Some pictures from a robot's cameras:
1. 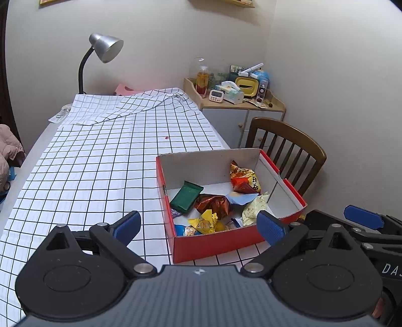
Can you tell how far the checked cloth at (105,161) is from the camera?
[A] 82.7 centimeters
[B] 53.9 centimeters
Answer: [B]
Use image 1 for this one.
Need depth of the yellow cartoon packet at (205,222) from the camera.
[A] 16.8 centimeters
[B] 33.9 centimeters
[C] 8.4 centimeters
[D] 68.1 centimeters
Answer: [B]
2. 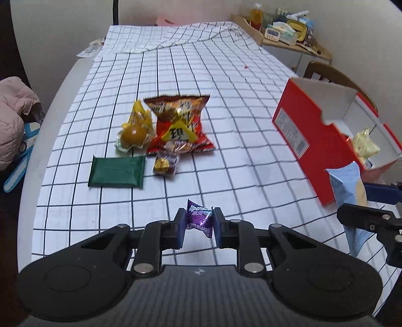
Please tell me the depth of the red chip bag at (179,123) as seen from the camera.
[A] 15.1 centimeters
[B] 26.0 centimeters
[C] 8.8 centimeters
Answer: [B]
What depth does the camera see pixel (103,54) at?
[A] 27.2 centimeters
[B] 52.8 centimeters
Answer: [B]
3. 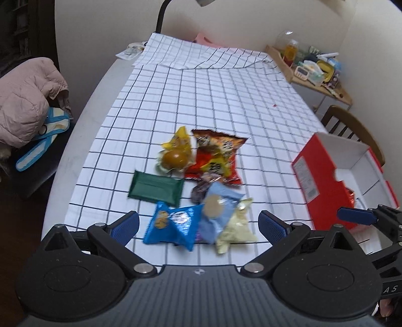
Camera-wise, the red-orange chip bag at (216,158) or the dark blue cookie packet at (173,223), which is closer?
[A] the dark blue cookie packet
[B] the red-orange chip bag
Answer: [A]
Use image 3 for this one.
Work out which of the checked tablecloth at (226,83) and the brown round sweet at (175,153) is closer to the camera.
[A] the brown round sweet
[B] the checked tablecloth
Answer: [A]
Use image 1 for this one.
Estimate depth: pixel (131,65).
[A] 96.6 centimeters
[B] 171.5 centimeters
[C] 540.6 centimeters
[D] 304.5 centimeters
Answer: [A]
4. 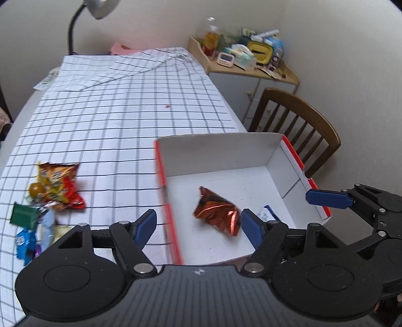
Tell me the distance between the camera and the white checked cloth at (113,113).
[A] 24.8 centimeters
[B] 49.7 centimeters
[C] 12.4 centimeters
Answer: [B]
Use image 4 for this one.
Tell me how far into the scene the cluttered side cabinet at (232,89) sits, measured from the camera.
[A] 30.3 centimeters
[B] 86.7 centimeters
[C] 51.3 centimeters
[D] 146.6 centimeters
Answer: [B]
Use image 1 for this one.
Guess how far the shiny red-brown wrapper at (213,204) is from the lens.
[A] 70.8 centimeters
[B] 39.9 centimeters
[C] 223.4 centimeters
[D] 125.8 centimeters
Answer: [B]
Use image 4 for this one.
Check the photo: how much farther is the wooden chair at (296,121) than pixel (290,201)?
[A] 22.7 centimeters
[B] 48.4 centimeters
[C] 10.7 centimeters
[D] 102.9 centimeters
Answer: [B]
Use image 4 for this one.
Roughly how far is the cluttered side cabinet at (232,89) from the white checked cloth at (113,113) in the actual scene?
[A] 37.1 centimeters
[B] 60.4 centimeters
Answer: [B]
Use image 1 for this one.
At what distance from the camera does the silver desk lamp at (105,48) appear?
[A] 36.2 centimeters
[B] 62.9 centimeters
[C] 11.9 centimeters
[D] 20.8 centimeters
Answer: [B]
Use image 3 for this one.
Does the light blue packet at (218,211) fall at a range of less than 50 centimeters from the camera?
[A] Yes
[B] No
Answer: [A]
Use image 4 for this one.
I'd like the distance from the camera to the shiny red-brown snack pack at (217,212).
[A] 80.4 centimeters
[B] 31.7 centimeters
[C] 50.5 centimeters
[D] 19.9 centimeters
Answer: [B]
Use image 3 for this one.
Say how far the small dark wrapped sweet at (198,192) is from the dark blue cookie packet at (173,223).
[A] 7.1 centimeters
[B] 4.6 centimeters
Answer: [A]
